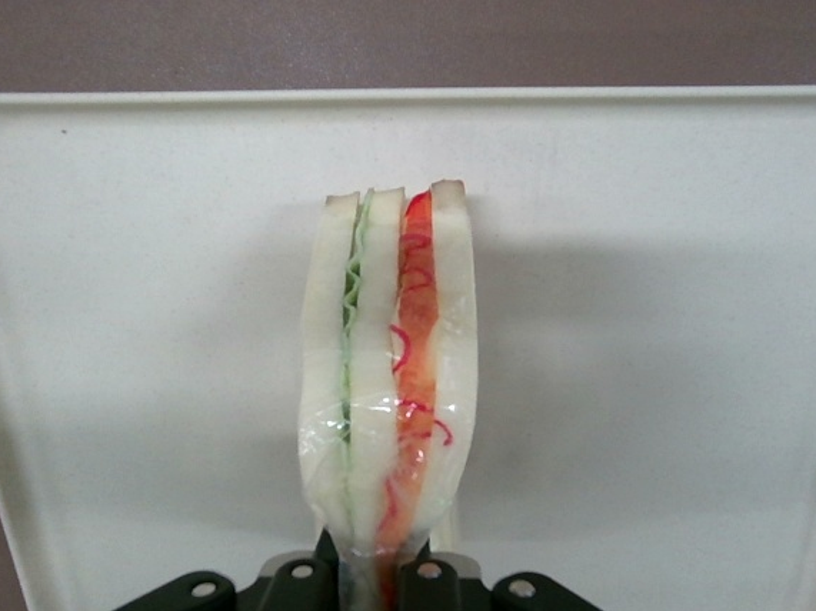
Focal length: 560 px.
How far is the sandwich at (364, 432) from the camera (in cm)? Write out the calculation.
Actual span ≈ 4.3 cm
Edge pixels: (297, 432), (473, 432)
Apparent span = 473 - 297 = 176 px
Depth = focal length * actual span / apparent span = 560 * 4.3 / 176 = 13.7 cm
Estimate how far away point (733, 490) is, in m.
0.255
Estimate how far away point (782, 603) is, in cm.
27.6
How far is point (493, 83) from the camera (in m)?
0.201
